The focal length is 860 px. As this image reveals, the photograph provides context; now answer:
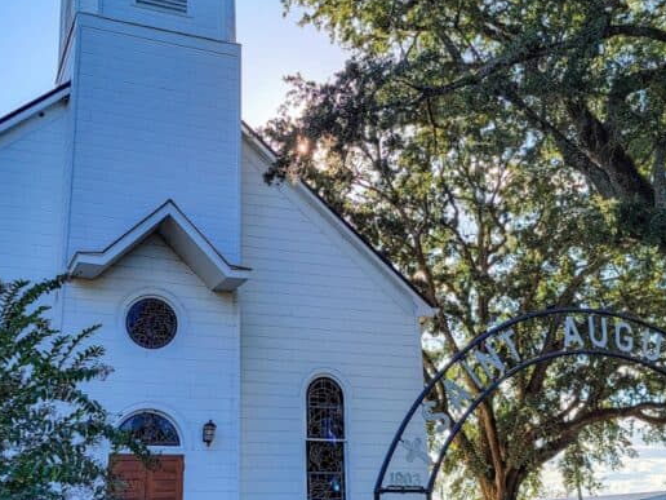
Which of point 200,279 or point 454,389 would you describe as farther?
point 200,279

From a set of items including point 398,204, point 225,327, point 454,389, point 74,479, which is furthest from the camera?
point 398,204

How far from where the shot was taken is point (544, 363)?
22.6 meters

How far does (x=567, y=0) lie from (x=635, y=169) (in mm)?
4209

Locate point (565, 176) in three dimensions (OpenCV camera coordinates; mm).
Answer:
(5445, -1730, 20297)

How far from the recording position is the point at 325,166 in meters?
14.9

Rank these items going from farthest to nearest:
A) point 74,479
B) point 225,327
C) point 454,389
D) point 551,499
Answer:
point 551,499, point 225,327, point 454,389, point 74,479

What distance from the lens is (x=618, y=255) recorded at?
67.4ft

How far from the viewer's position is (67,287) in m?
13.0

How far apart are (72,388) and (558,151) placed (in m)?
13.0

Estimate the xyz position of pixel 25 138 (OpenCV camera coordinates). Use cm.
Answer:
(-509, -183, 1392)

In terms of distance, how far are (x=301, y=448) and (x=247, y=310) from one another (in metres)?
2.49

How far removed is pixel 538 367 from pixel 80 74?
1391 cm

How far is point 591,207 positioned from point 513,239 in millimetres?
4239

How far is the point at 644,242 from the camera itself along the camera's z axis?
1301 centimetres

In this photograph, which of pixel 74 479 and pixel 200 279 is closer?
pixel 74 479

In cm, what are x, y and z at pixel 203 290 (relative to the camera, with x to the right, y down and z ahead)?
(-213, 65, 1393)

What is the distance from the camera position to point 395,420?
50.4ft

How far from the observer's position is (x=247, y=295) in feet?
48.7

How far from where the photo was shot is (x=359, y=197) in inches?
879

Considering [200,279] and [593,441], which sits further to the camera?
[593,441]

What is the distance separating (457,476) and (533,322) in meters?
6.07

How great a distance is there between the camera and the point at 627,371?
22.2m
